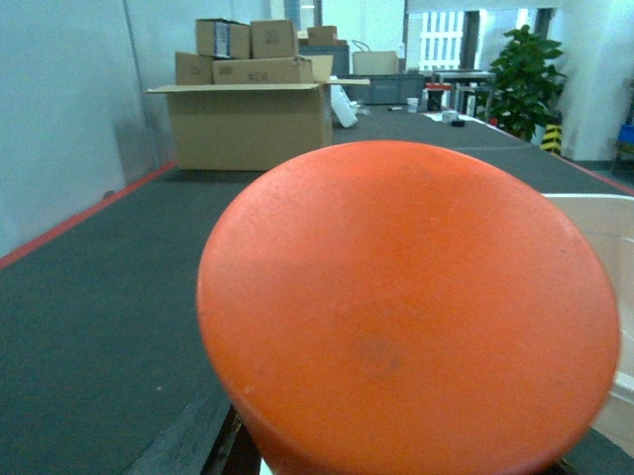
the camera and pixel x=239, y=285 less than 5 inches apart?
yes
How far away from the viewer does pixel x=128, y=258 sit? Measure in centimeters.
around 71.0 centimeters
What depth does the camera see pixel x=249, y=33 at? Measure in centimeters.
around 112.9 centimeters
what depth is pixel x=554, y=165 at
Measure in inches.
around 49.1 inches
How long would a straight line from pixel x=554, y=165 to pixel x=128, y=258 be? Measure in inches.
around 48.2 inches
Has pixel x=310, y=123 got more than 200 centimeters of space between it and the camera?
no
